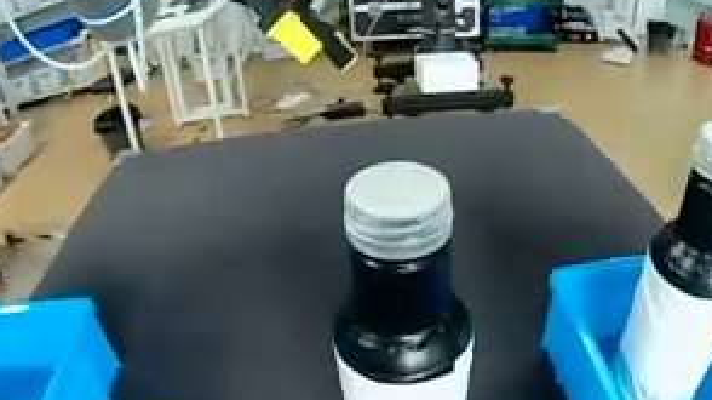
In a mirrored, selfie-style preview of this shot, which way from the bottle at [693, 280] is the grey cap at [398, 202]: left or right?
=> right
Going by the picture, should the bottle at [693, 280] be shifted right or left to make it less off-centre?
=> left
